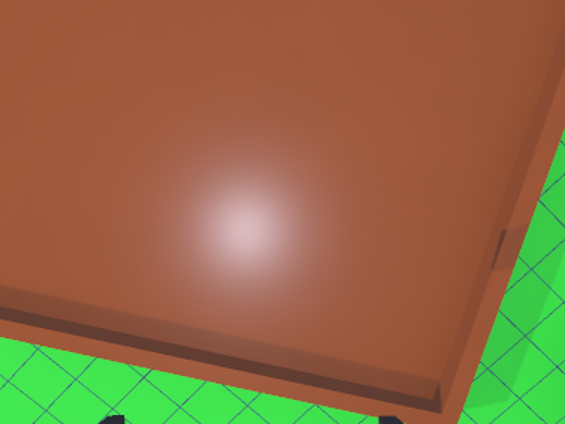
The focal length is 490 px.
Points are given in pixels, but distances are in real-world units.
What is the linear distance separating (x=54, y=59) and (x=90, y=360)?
0.11 meters

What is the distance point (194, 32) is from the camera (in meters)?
0.16

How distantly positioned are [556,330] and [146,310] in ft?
0.51

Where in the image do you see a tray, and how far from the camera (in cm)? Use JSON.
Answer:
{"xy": [222, 143], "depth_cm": 16.9}

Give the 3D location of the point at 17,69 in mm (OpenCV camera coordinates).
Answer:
(-90, -48, 158)

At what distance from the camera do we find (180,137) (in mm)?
167

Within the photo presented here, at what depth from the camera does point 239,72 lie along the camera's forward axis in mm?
164

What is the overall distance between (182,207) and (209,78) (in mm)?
46

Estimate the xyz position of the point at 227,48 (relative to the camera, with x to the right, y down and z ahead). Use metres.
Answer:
(-0.019, -0.055, 0.162)

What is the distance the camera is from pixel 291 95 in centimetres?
16.7

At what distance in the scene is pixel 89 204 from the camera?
6.71 inches

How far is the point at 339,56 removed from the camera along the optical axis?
0.17 m

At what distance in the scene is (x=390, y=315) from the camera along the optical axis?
0.19 meters

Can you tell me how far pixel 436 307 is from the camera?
0.620 feet
